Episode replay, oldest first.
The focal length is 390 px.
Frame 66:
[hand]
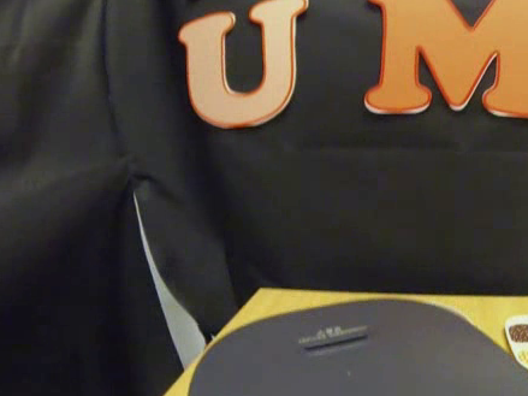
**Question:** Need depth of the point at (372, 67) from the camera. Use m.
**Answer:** 0.667 m

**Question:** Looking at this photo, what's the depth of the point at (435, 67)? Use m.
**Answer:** 0.610 m

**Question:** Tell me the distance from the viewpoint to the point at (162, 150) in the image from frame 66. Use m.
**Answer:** 0.991 m

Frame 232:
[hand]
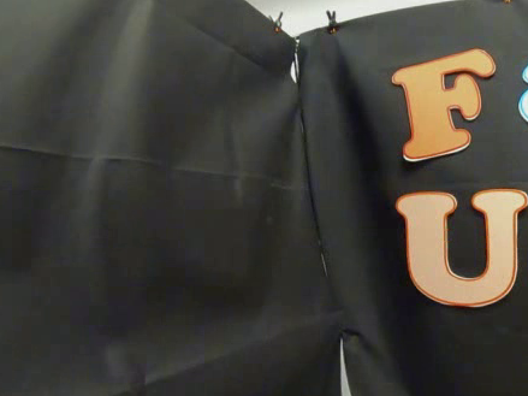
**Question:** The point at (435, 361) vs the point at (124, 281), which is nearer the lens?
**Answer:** The point at (124, 281)

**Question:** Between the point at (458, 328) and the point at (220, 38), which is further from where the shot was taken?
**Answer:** The point at (220, 38)

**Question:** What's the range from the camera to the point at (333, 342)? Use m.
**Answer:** 0.983 m

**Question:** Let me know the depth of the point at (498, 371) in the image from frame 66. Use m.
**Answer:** 0.176 m

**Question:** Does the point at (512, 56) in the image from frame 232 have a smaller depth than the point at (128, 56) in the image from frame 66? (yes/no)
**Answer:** Yes

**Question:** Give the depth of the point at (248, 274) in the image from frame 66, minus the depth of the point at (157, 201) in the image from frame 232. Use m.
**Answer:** 0.329 m

